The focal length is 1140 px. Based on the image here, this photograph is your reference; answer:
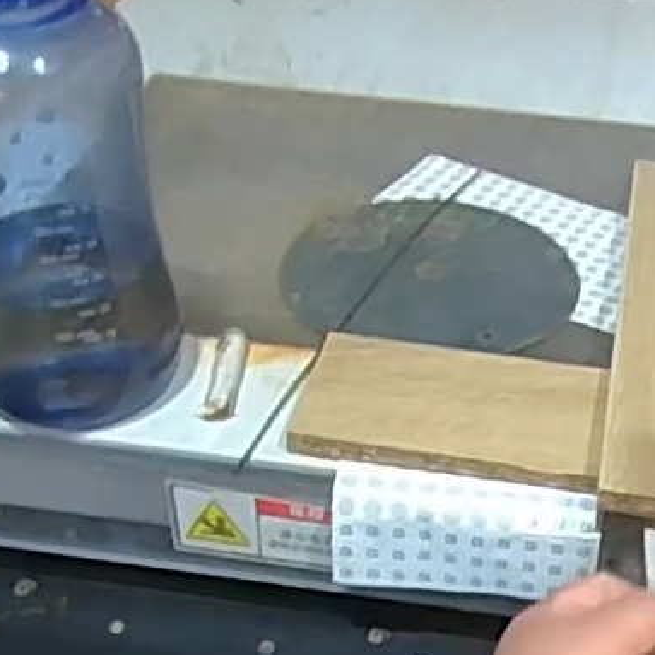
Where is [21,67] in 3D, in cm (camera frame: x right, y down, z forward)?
(-13.1, -11.1, 53.0)

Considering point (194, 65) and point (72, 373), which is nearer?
point (72, 373)

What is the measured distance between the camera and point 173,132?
2.738 feet

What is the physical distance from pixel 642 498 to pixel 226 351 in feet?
0.819

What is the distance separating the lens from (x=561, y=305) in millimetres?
686

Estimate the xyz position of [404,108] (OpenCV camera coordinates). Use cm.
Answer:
(6.2, -16.8, 90.6)

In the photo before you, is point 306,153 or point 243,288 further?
point 306,153

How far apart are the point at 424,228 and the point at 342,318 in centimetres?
12.0

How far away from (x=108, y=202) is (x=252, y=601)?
0.233m

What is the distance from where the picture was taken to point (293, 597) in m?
0.640

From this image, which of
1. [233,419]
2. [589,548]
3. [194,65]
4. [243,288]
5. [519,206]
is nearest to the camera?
[589,548]

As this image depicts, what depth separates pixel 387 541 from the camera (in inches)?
21.75

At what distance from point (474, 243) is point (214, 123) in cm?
22.9

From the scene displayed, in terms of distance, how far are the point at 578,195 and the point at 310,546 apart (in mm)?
344

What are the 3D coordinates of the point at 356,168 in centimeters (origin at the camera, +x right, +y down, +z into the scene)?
(2.2, -11.2, 83.1)

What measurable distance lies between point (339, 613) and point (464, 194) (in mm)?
317

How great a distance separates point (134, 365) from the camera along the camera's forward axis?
595 mm

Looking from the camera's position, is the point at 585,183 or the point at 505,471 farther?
the point at 585,183

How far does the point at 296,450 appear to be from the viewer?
0.568 meters

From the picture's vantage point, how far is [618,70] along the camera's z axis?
0.949m

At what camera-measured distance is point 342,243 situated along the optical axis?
738mm

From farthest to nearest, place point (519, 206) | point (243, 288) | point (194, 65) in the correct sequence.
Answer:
point (194, 65), point (519, 206), point (243, 288)

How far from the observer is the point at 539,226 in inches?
29.97
